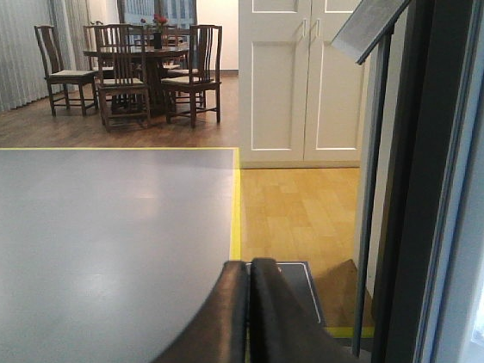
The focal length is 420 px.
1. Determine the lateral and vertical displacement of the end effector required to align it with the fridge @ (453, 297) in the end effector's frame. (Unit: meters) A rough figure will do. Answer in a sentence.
The alignment correction needed for the fridge @ (453, 297) in the tool frame is 0.23 m to the right and 0.21 m down.
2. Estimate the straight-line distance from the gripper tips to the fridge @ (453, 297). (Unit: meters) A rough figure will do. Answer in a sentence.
The straight-line distance between the gripper tips and the fridge @ (453, 297) is 0.42 m.
